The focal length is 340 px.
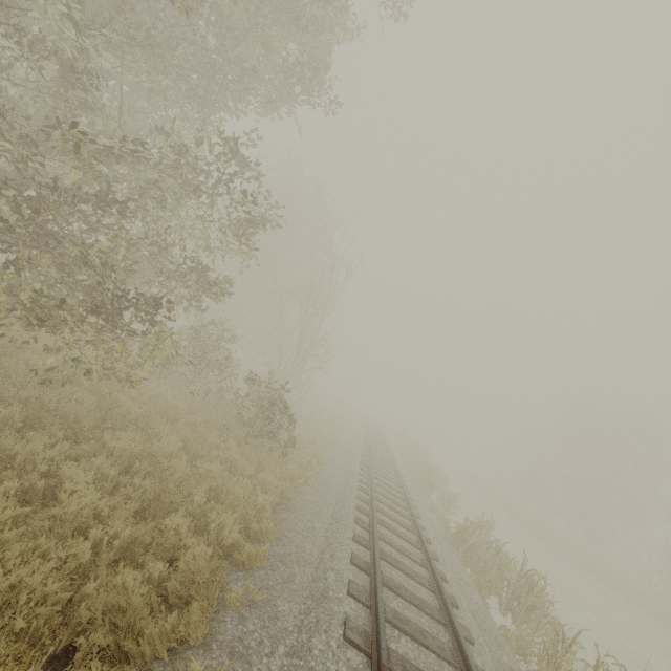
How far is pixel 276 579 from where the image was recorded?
16.6 feet

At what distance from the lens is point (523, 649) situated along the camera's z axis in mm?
7844

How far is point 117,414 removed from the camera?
7.56 meters

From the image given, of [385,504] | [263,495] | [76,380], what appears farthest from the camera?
[385,504]

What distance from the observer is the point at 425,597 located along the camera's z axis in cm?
668

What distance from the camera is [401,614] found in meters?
5.54

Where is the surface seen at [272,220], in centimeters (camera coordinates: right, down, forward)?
(-185, -334, 977)

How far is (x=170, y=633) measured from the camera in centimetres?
356

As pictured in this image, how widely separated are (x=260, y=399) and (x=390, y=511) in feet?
18.2

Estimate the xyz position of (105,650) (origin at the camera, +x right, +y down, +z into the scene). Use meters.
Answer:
(-2.40, 3.28, 3.50)

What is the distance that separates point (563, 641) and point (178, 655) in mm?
8031

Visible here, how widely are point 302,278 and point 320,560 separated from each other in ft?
87.2

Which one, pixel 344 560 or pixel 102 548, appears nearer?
pixel 102 548

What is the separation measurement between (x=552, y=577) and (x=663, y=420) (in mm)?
28285

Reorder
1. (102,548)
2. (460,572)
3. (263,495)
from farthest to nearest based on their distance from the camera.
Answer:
(460,572) → (263,495) → (102,548)

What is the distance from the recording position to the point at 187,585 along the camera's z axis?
4012mm

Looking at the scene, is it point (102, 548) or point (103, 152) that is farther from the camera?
point (103, 152)

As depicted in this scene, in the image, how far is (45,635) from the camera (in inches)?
124

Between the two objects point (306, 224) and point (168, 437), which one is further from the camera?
point (306, 224)

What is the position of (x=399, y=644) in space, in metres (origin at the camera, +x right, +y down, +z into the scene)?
(0.95, 4.54, 4.93)

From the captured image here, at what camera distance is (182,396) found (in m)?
11.8
